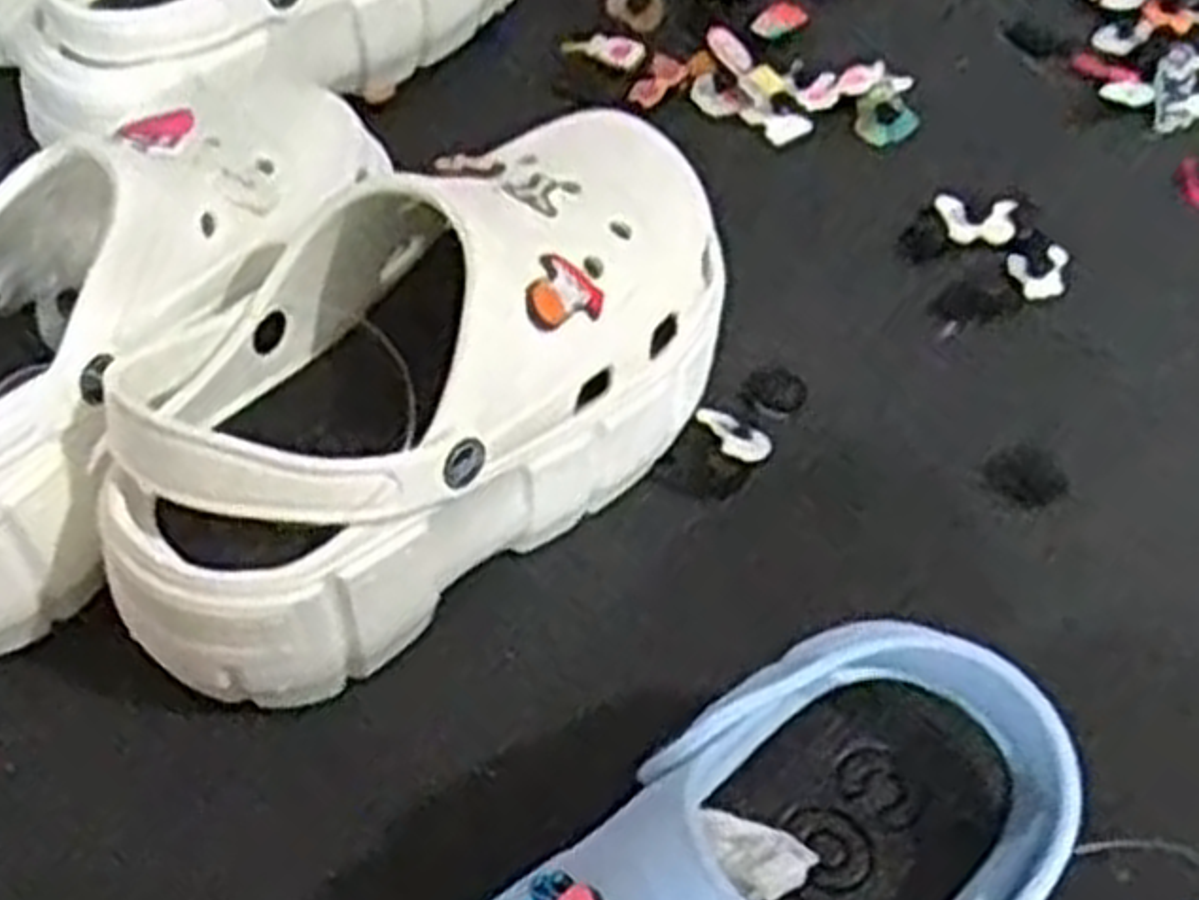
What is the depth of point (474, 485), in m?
0.43
